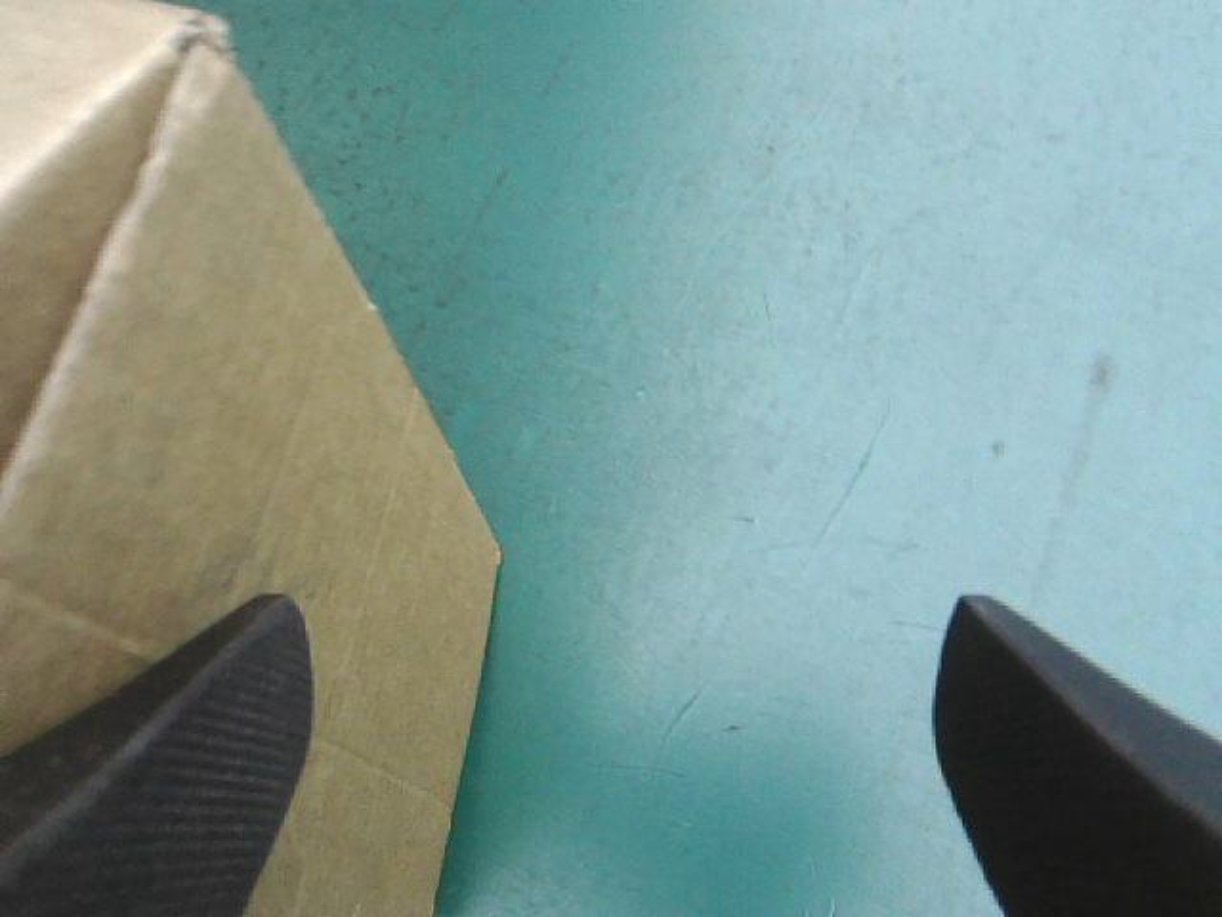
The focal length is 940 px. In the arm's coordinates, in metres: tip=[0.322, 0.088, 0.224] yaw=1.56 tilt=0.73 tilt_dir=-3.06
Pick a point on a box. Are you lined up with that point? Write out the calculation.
Box: pixel (222, 438)
Where the gripper would land if lowered vertically: (652, 719)
Gap right in the image ≈ -0.046 m
Gap up in the image ≈ 0.024 m
Image right, in the arm's axes = (cos(yaw), sin(yaw)) = (cos(1.56), sin(1.56)) = (0.011, 1.000)
Image up, in the arm's axes = (-sin(yaw), cos(yaw)) = (-1.000, 0.011)
Move = gap right · image right + gap up · image up = -0.046 · (0.011, 1.000) + 0.024 · (-1.000, 0.011) = (-0.025, -0.046) m
Target = tip + move = (0.322, 0.088) + (-0.025, -0.046) = (0.297, 0.042) m
Length of the move = √((-0.025)² + (-0.046)²) = 0.052 m
Lined up (within 0.02 m)? 0.052 ≥ 0.02, so no
